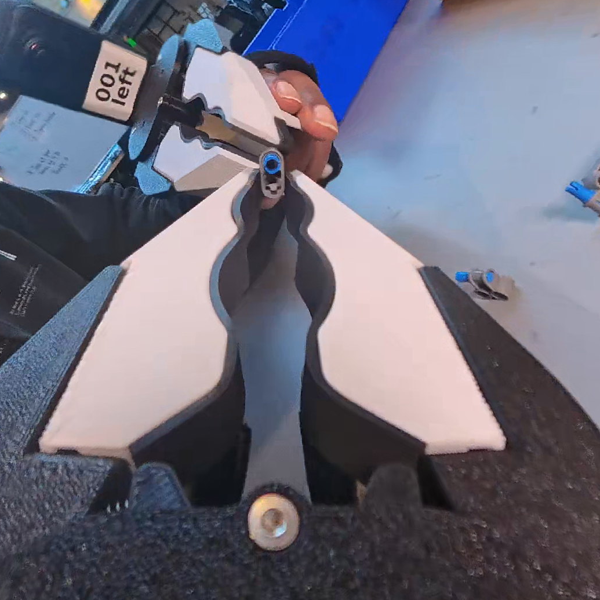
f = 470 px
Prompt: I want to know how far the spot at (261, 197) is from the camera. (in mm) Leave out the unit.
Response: 133

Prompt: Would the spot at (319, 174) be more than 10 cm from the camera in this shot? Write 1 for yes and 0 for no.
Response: 1

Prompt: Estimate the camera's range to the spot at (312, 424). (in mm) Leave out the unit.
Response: 83

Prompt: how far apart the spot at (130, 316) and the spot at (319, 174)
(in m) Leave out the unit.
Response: 0.200

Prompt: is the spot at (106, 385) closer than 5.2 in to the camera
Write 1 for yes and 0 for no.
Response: 1

